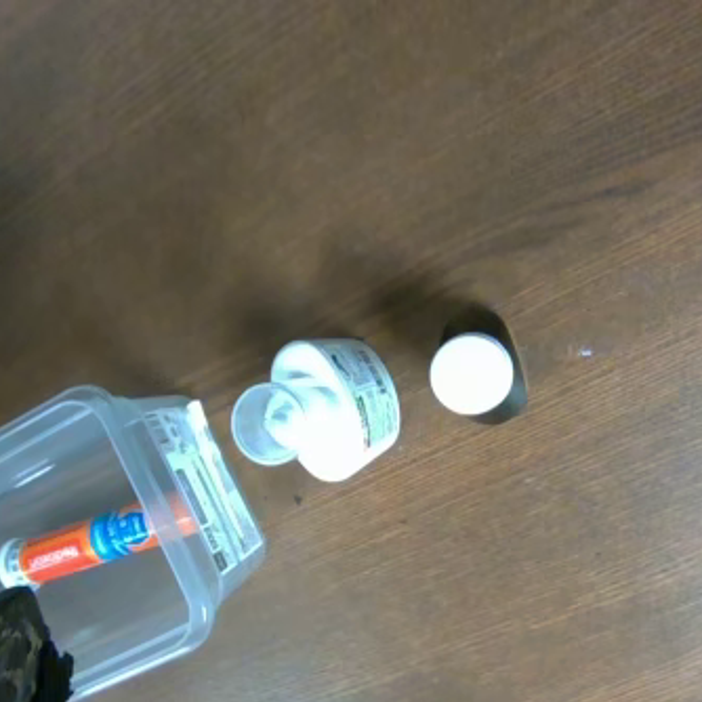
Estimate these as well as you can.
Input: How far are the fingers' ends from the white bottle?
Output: 0.180 metres
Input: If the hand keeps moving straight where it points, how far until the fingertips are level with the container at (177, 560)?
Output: 0.173 metres
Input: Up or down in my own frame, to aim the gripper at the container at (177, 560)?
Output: down
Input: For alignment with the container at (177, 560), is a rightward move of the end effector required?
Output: no
